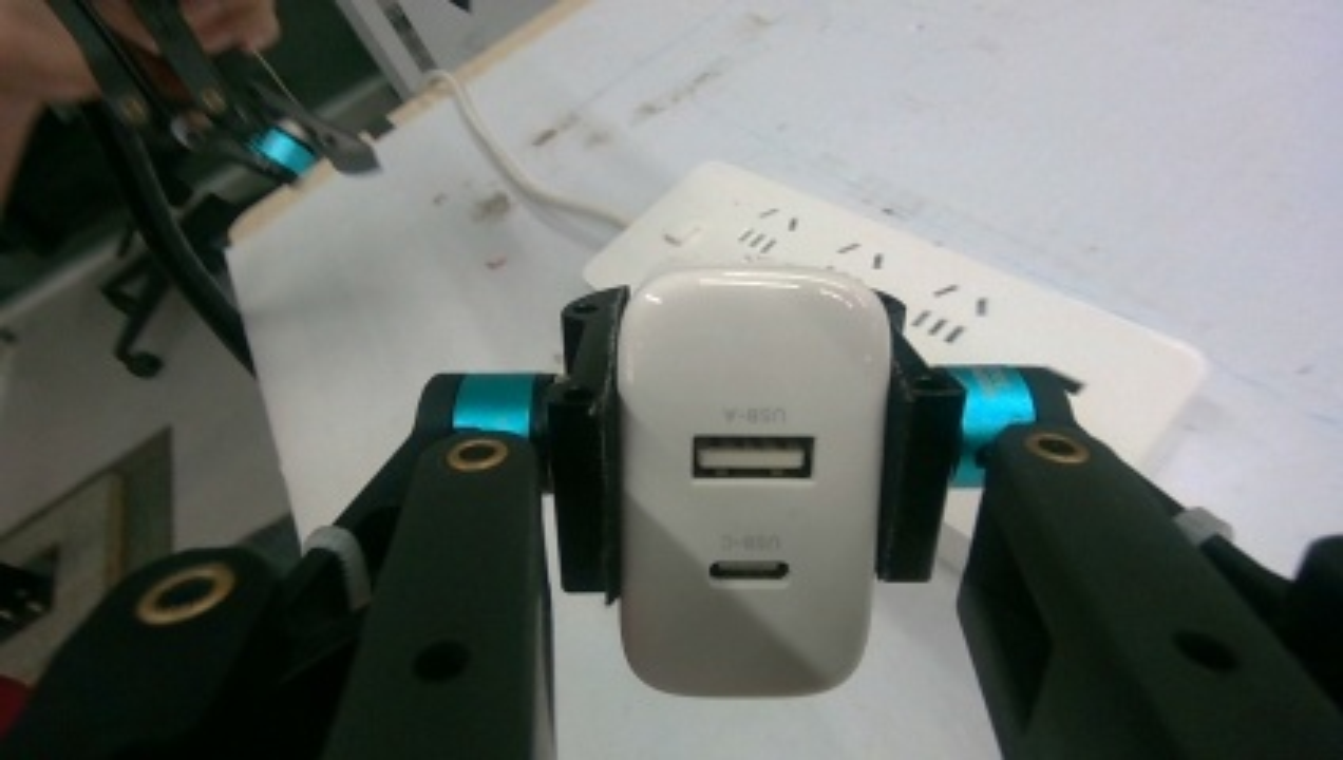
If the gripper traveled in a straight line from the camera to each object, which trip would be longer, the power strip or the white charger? The power strip
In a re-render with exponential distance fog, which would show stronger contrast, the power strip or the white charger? The white charger
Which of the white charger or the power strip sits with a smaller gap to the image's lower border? The white charger
